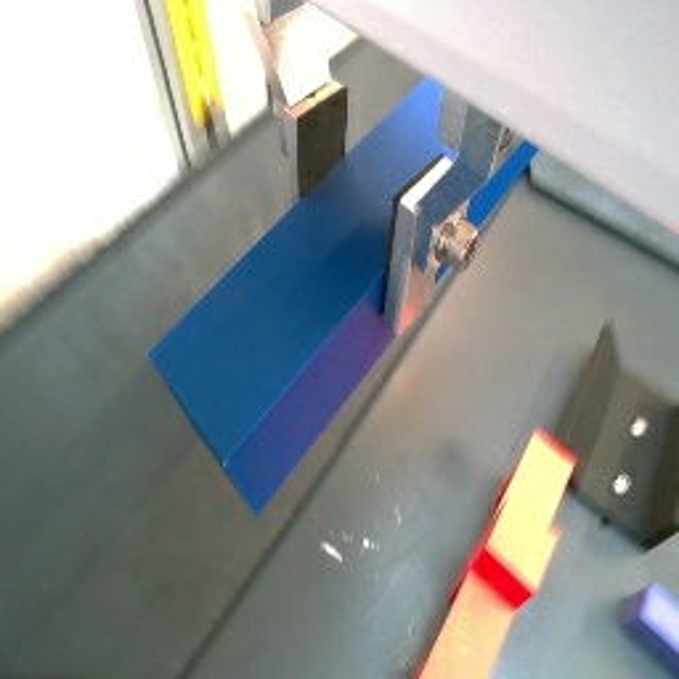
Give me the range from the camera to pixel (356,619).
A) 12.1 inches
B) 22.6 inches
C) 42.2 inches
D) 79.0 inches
A
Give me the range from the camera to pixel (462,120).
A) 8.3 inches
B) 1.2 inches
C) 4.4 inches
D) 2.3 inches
C
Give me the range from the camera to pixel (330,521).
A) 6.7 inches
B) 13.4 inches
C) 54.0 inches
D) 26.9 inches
B
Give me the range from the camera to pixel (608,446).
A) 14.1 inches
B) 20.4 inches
A
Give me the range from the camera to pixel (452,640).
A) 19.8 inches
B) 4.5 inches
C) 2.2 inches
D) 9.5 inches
D
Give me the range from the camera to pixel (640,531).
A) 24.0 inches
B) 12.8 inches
B
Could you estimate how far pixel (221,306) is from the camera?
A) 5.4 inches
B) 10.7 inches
A
